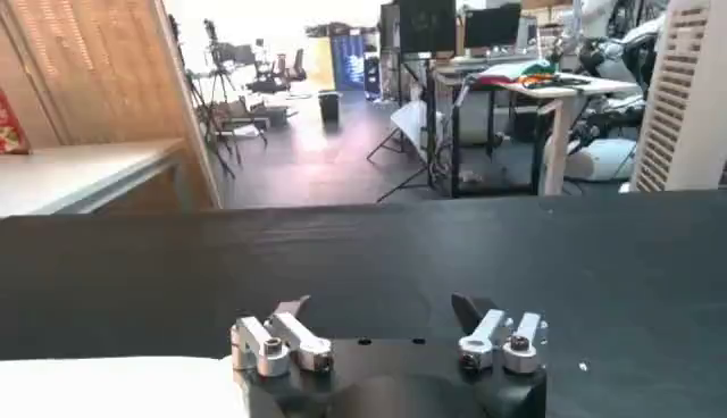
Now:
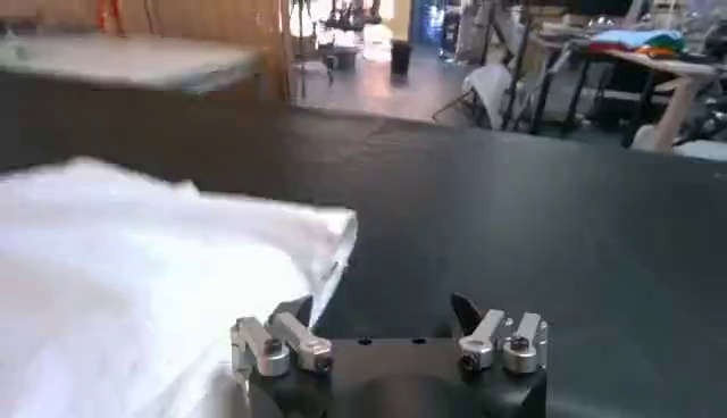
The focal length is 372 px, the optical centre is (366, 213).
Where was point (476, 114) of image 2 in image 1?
[405, 148]
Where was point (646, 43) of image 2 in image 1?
[524, 73]
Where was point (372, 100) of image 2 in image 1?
[308, 154]
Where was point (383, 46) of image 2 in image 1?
[312, 98]
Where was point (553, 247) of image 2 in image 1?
[393, 324]
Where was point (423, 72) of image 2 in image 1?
[353, 116]
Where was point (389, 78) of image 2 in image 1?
[321, 129]
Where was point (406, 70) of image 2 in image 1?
[337, 118]
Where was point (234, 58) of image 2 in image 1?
[143, 158]
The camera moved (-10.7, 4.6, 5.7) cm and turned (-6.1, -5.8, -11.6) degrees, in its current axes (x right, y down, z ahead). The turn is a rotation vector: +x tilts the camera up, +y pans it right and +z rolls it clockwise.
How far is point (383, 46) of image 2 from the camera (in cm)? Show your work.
Same point in image 1: (312, 98)
Lens distortion: small
Corrected for the turn = (312, 98) rotated by (6.1, 5.8, 11.6) degrees = (377, 49)
Disparity in x = 377 - 383 = -6 px, too small to triangulate
Estimated depth ≈ 610.2 cm
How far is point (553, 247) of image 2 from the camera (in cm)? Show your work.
Same point in image 1: (393, 324)
Lens distortion: small
Corrected for the turn = (393, 324) rotated by (6.1, 5.8, 11.6) degrees = (411, 290)
Disparity in x = 411 - 553 = -142 px
Pixels from centre = 411 - 366 = 45 px
Depth = (focal length × move right - pixels from centre × move ahead) / disparity = (372 × (-10.7) - 45 × 5.7) / (-142) = (-3980.4 - 256.5) / (-142) = -4236.9 / (-142) = 29.8 cm
